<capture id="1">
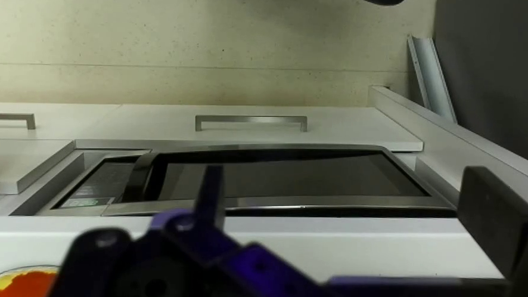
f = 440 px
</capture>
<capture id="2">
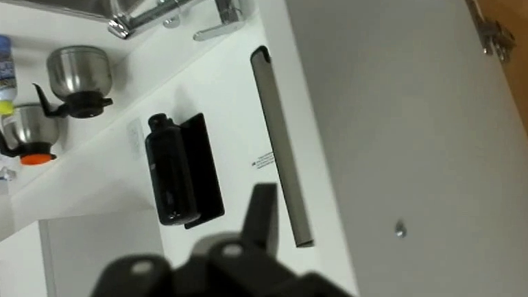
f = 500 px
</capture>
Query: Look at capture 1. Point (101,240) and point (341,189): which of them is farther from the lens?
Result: point (341,189)
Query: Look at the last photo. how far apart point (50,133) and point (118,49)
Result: 36.0 cm
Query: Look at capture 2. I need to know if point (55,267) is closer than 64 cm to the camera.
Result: no
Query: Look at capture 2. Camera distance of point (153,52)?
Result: 139.4 cm
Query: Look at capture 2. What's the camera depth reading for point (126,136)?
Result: 149.4 cm
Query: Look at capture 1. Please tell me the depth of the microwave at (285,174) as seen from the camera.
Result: 69.9 cm
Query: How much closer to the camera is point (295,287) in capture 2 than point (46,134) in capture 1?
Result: 76.6 cm
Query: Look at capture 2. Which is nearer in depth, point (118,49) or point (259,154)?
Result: point (259,154)
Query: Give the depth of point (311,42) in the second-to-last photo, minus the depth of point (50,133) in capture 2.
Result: -38.2 cm
